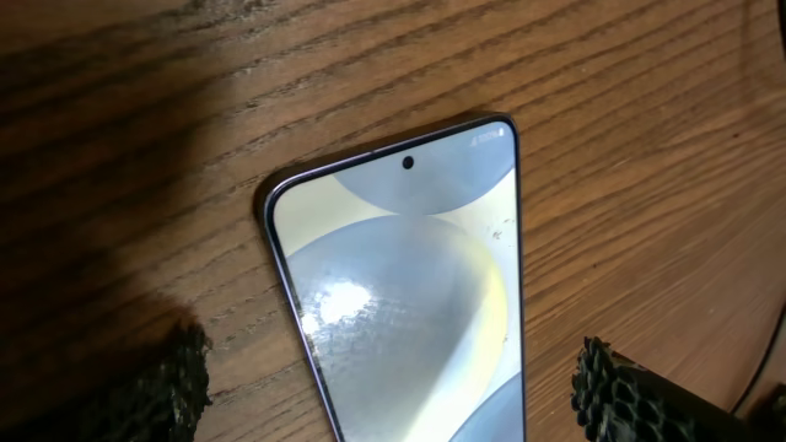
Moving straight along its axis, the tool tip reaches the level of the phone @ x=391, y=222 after 2 cm.
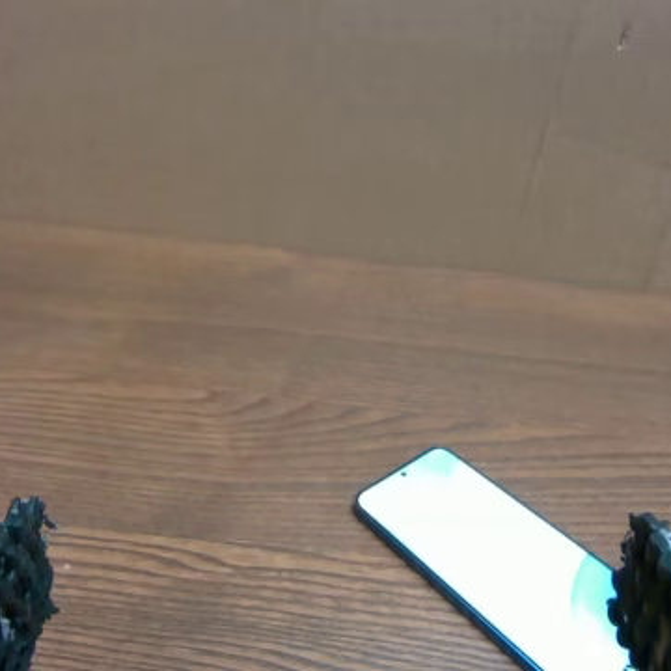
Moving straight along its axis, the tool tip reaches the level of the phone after 14 cm.
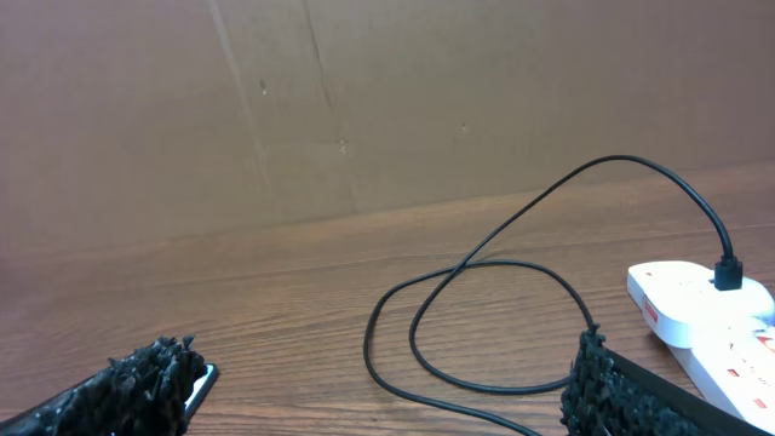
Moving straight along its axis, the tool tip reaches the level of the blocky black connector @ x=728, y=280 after 15 cm.
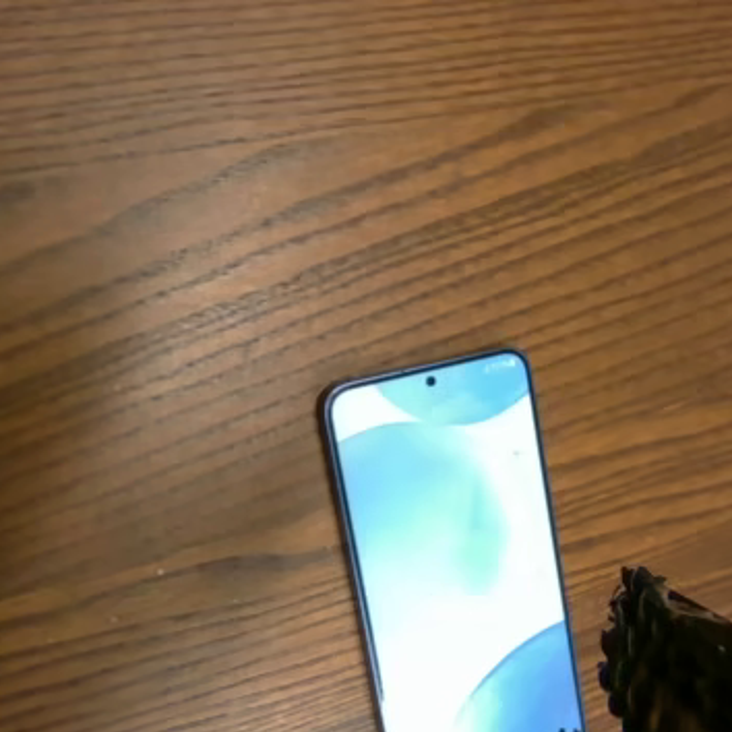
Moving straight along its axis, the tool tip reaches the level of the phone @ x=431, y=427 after 12 cm.
